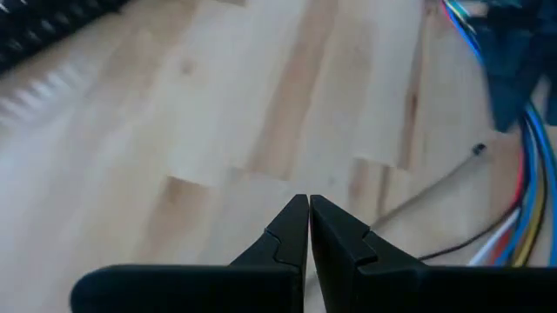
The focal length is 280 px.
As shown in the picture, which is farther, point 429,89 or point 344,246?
point 429,89

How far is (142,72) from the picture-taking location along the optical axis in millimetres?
243

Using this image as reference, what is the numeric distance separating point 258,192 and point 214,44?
5.75 inches

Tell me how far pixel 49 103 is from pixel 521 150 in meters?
0.388

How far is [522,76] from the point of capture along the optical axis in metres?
0.170

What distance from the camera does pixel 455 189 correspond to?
0.213 m

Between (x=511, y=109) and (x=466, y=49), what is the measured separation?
0.117 m

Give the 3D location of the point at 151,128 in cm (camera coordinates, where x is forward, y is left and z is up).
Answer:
(22.3, 10.2, 2.4)

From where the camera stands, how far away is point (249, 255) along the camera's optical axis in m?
0.061

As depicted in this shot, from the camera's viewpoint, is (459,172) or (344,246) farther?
(459,172)

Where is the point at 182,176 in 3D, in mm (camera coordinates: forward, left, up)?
(208, 73, -13)

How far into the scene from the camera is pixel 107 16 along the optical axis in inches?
10.44

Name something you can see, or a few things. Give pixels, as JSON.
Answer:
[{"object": "cables", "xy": [520, 175]}]

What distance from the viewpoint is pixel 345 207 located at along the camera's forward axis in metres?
0.205

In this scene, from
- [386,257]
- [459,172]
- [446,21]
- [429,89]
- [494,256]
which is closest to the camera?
[386,257]

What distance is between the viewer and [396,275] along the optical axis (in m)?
0.043

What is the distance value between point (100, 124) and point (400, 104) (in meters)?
0.247

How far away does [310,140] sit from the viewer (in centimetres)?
22.4
